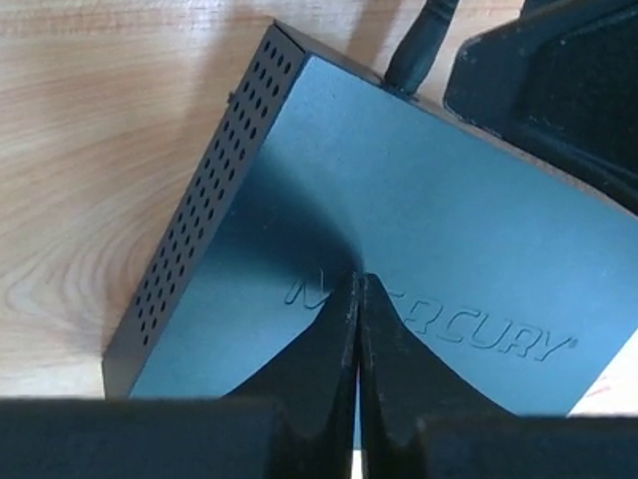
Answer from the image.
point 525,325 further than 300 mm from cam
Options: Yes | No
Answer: No
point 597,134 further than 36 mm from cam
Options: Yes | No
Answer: Yes
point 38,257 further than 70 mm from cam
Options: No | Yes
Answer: Yes
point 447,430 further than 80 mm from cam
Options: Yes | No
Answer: No
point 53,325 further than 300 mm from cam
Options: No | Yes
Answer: No
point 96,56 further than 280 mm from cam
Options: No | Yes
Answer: No
